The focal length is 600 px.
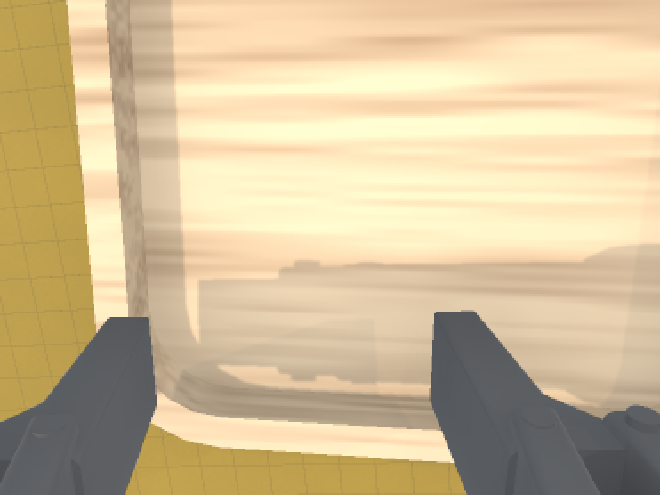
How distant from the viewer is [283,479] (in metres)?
0.161

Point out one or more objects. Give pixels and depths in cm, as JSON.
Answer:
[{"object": "tray", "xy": [470, 120], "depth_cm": 12.8}]

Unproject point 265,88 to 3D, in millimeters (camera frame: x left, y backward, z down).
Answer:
(14, -128, -35)

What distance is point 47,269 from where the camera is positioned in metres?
0.146

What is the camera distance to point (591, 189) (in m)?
0.132

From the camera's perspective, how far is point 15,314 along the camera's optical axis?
5.92 inches

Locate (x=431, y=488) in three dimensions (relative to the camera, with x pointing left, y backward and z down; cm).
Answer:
(-2.5, -16.0, 6.1)

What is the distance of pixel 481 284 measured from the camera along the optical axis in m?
0.139

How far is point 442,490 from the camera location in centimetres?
16.0

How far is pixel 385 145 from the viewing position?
0.429 feet

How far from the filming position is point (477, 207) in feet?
0.440
